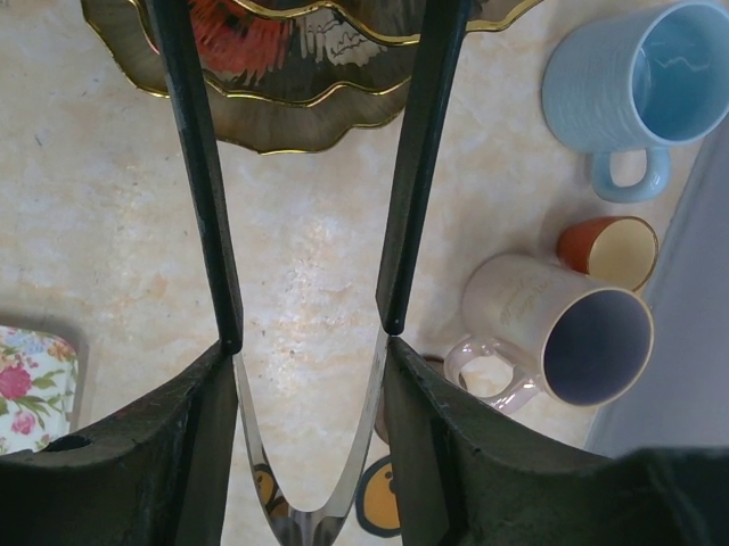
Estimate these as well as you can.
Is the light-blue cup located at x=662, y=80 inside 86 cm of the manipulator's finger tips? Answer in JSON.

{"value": true}

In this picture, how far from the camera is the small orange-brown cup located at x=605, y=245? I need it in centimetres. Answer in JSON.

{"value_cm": 37.9}

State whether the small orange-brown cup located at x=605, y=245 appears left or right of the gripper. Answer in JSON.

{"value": "right"}

